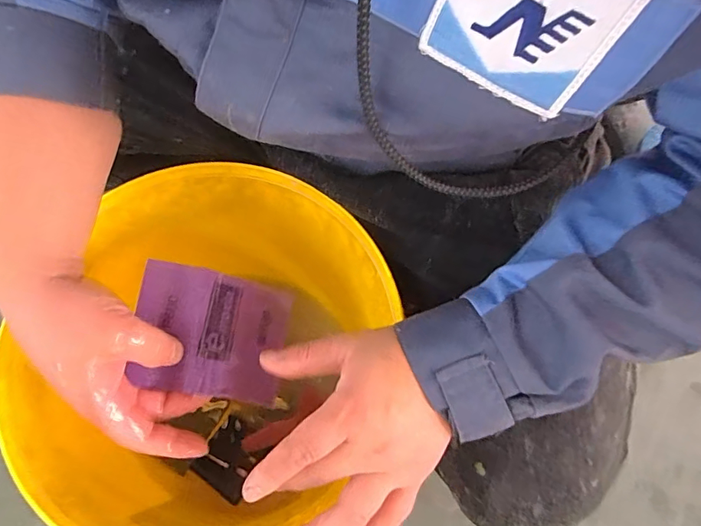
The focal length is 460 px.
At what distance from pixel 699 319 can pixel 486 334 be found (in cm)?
10.2

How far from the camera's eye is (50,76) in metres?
0.271

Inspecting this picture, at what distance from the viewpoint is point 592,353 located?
0.860ft

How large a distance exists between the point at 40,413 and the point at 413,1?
37.6cm

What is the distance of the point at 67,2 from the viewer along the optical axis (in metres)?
0.266

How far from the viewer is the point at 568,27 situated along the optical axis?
0.167 meters

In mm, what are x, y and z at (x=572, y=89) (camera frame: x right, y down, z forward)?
(82, -65, 183)

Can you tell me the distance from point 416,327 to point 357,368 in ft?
0.153

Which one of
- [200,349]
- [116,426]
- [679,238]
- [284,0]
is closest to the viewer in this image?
[284,0]

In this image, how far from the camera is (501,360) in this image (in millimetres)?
272

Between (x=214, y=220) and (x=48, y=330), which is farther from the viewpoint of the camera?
(x=214, y=220)

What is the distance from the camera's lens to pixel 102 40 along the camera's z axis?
288mm

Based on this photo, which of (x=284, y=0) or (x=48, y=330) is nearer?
(x=284, y=0)

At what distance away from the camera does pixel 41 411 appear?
34.2 cm

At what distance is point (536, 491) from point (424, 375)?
13.9 centimetres

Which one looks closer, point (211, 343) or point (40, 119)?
point (40, 119)

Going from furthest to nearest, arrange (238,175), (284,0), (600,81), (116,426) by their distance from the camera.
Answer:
(238,175), (116,426), (284,0), (600,81)

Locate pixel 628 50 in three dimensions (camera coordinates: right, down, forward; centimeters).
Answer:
(9.2, -7.1, 16.6)

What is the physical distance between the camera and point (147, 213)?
40.2 cm

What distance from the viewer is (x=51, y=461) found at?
31.8 cm

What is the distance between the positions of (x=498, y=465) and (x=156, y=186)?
0.346m

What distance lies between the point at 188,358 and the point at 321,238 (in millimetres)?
163

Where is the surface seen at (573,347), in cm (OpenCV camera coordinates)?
(11.9, 4.6, 26.4)
